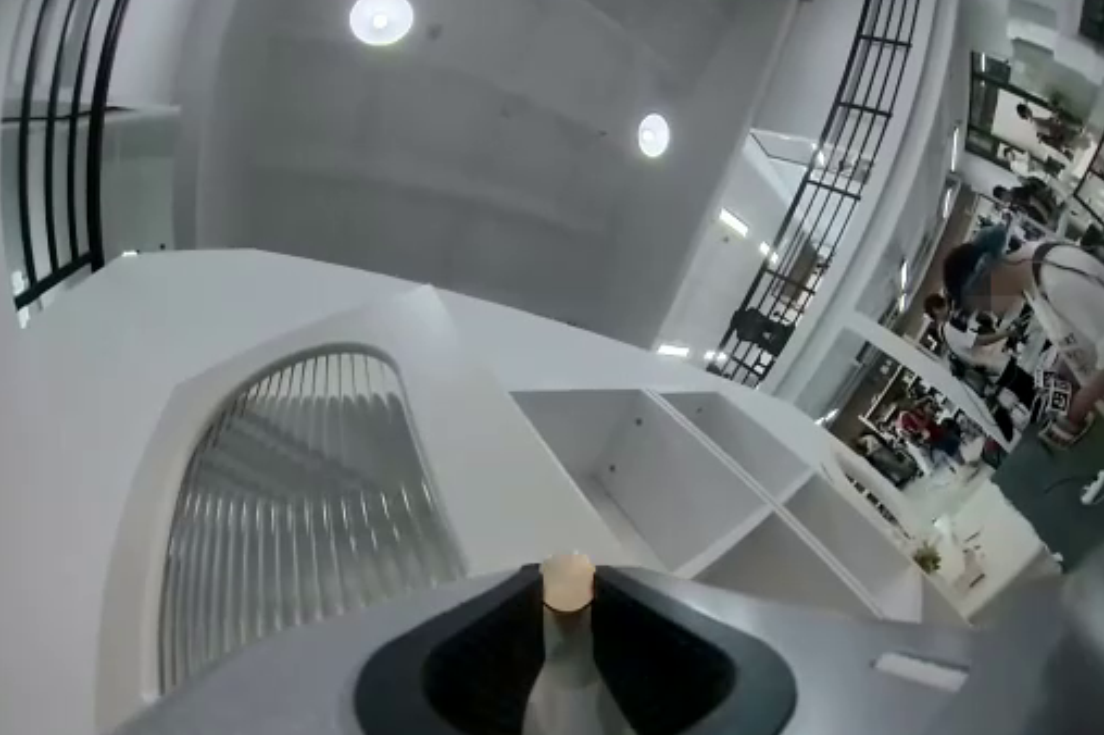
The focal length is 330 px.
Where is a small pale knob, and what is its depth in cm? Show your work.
Position in the image: (566, 575)
Opposite edges: (568, 555), (568, 612)
Apparent span = 612 - 555 = 57 px
True span ≈ 1.6 cm
Distance = focal length · true span / apparent span = 330 · 1.6 / 57 = 9.3 cm
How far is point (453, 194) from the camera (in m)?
3.599
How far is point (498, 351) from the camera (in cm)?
117.7
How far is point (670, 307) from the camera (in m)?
5.653
